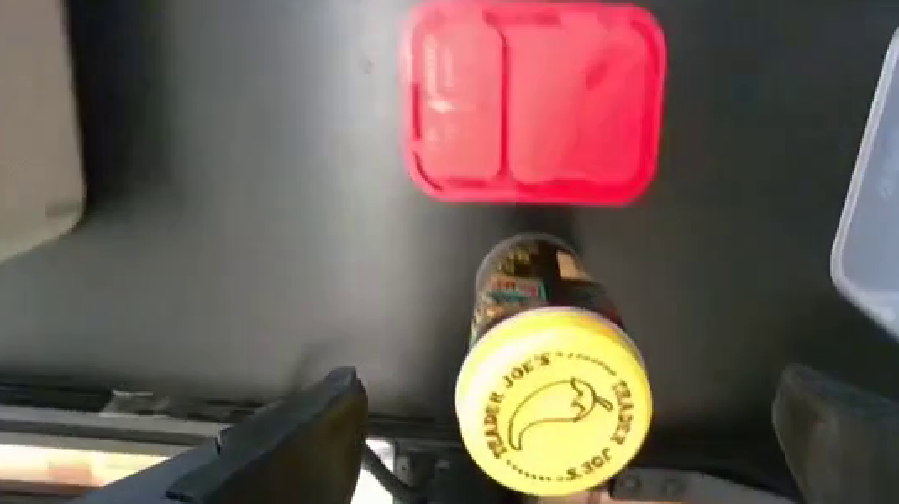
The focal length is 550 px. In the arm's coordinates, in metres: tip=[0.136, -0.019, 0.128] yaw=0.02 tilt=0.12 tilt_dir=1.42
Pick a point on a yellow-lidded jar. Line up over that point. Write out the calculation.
Yellow-lidded jar: pixel (552, 385)
Spot straight below the gripper: (560, 363)
Gap right in the picture ≈ -0.002 m
Gap up in the picture ≈ -0.006 m
Picture right, in the arm's axes = (cos(yaw), sin(yaw)) = (cos(0.02), sin(0.02)) = (1.000, 0.020)
Picture up, in the arm's axes = (-sin(yaw), cos(yaw)) = (-0.020, 1.000)
Move = gap right × picture right + gap up × picture up = -0.002 × (1.000, 0.020) + (-0.006) × (-0.020, 1.000) = (-0.002, -0.006) m
Goal = tip + move = (0.136, -0.019) + (-0.002, -0.006) = (0.134, -0.025) m
Distance to move = √((-0.002)² + (-0.006)²) = 0.006 m
Lined up already (within 0.02 m)? 0.006 < 0.02, so yes
